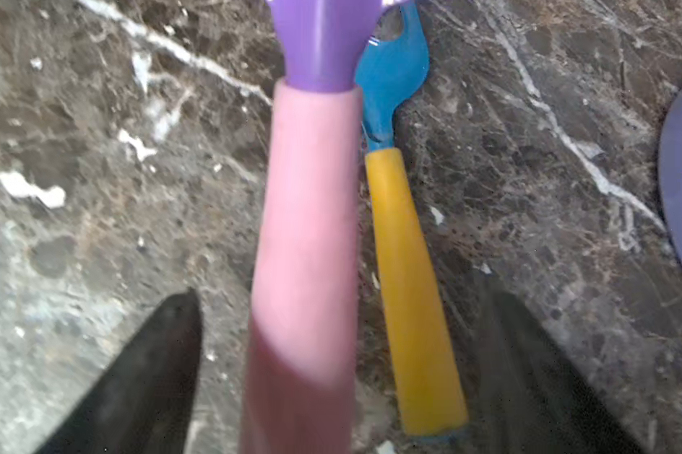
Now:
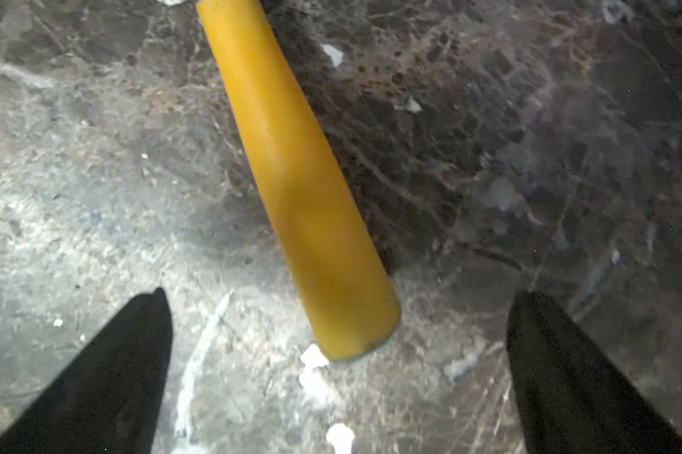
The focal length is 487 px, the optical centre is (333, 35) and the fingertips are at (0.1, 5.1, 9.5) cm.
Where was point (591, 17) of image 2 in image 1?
[610, 242]
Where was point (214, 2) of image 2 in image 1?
[382, 157]
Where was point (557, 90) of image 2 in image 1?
[585, 288]
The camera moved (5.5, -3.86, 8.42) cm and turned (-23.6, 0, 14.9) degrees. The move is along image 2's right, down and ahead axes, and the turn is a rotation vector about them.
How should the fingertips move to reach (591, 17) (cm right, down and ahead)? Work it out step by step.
In image 1: (610, 242)
Lens distortion: small, but non-square pixels can throw off triangulation
Estimated depth ≈ 16.2 cm
Right of the camera = (x - centre x) · depth / focal length = (591 - 333) · 16.2 / 487 = 8.6 cm
Down from the camera = (y - centre y) · depth / focal length = (17 - 35) · 16.2 / 487 = -0.6 cm
Offset = (right, down, depth) - fingertips = (8.6, -0.6, 16.2) - (0.1, 5.1, 9.5) = (8.5, -5.7, 6.7) cm
Between the fingers? no
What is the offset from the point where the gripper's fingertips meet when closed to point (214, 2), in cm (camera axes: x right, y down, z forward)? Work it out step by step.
In image 1: (382, 157)
Lens distortion: small
Corrected for the turn = (382, 157) rotated by (23.6, 0, -14.9) degrees = (385, -61)
Shift in x = 385 - 214 = 171 px
Pixels from centre = 385 - 333 = 52 px
Depth = (focal length · move right - pixels from centre · move ahead) / shift = (487 · 5.5 - 52 · 8.42) / 171 = (2678.5 - 437.84) / 171 = 2240.66 / 171 = 13.1 cm
Right of the camera = (x - centre x) · depth / focal length = (214 - 333) · 13.1 / 487 = -3.2 cm
Down from the camera = (y - centre y) · depth / focal length = (2 - 35) · 13.1 / 487 = -0.9 cm
Offset = (right, down, depth) - fingertips = (-3.2, -0.9, 13.1) - (0.1, 5.1, 9.5) = (-3.3, -6.0, 3.6) cm
Between the fingers? no
